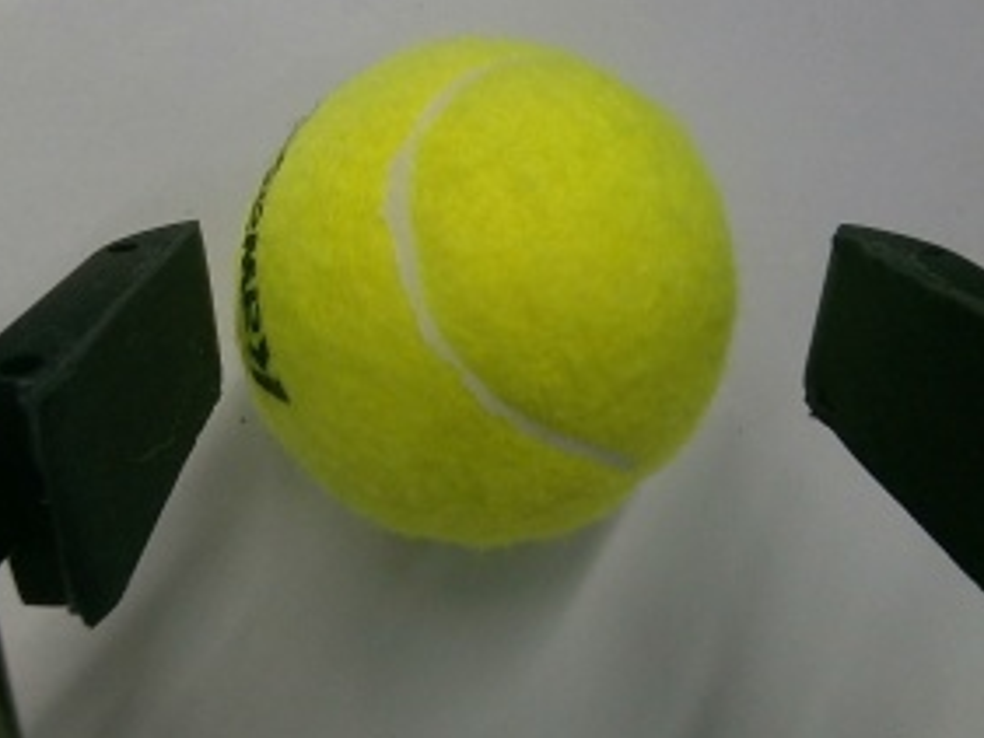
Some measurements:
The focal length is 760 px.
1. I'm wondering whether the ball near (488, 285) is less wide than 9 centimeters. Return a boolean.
True
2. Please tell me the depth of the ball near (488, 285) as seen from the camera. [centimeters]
Approx. 7.6 centimeters.
